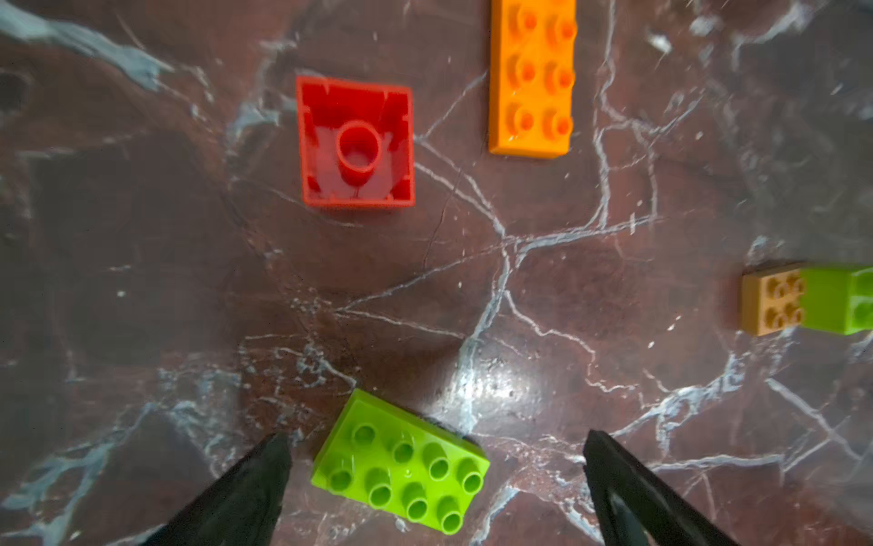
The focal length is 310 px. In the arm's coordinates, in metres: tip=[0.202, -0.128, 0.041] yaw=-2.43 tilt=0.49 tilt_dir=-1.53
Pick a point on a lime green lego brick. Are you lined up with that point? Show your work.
Lime green lego brick: pixel (401, 465)
Going straight down, the gripper lands at: (410, 397)
Offset right in the image ≈ -0.007 m
Offset up in the image ≈ -0.016 m
Image right, in the arm's axes = (cos(yaw), sin(yaw)) = (cos(-2.43), sin(-2.43)) = (-0.757, -0.653)
Image up, in the arm's axes = (-sin(yaw), cos(yaw)) = (0.653, -0.757)
Move = offset right × image right + offset up × image up = -0.007 × (-0.757, -0.653) + (-0.016) × (0.653, -0.757) = (-0.005, 0.017) m
New position = tip + move = (0.202, -0.128) + (-0.005, 0.017) = (0.197, -0.111) m
Distance to move = √((-0.005)² + 0.017²) = 0.018 m
Lined up (within 0.02 m)? 0.018 < 0.02, so yes
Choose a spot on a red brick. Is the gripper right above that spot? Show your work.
Red brick: pixel (356, 141)
Going straight down, the gripper lands at: (410, 397)
Offset right in the image ≈ -0.021 m
Offset up in the image ≈ 0.088 m
Image right, in the arm's axes = (cos(yaw), sin(yaw)) = (cos(-2.43), sin(-2.43)) = (-0.757, -0.653)
Image up, in the arm's axes = (-sin(yaw), cos(yaw)) = (0.653, -0.757)
Move = offset right × image right + offset up × image up = -0.021 × (-0.757, -0.653) + 0.088 × (0.653, -0.757) = (0.073, -0.053) m
New position = tip + move = (0.202, -0.128) + (0.073, -0.053) = (0.275, -0.181) m
Distance to move = √(0.073² + (-0.053)²) = 0.090 m
Lined up (within 0.02 m)? 0.090 ≥ 0.02, so no
